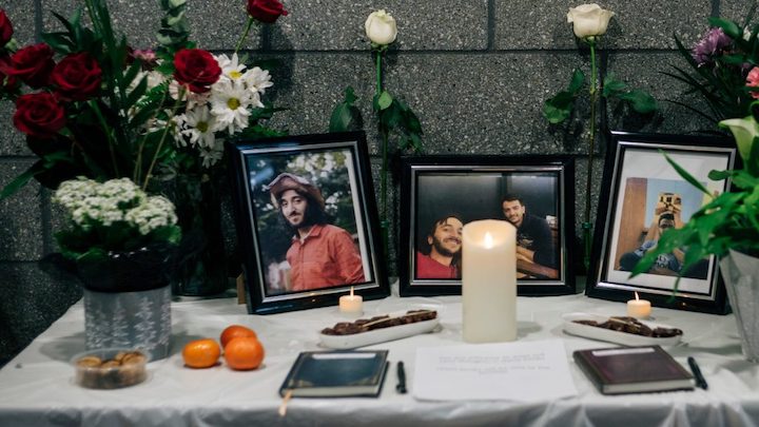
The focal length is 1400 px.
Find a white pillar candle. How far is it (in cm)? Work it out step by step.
Position in the image: (489, 282)
Edge pixels: (489, 219), (489, 342)
Apparent size = 342 - 219 = 123 px
Real size ≈ 20.7 cm
Distance from the camera = focal length * real size / apparent size = 1400 * 20.7 / 123 = 235.6 cm
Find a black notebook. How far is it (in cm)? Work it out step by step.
Position in the image: (633, 370)
Edge pixels: (575, 361), (692, 376)
Apparent size = sqrt((692 - 575)^2 + (376 - 361)^2) = 118 px
Real size ≈ 18.5 cm
Distance from the camera = focal length * real size / apparent size = 1400 * 18.5 / 118 = 219.5 cm
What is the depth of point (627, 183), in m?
2.641
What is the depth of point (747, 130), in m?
2.299
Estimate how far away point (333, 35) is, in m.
2.812
